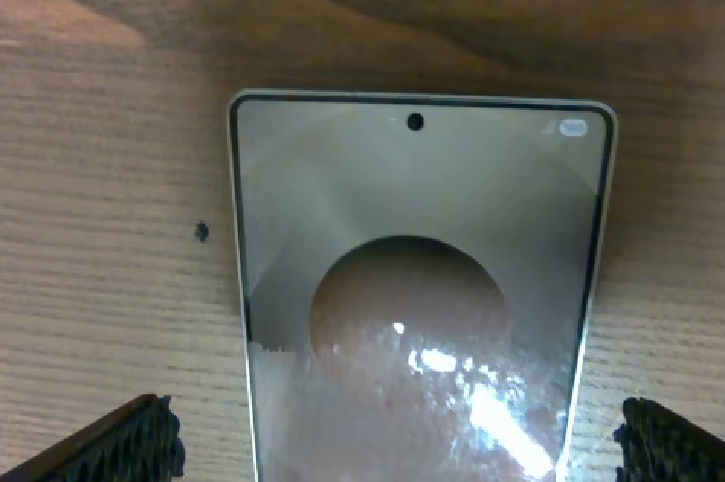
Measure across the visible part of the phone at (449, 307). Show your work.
Real span ≈ 7.9 cm
Endpoints: (243, 307), (589, 307)
Apparent span = 589 - 243 = 346 px
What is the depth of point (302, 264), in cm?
11.0
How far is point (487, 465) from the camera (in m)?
0.127
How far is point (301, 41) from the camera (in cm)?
10.3
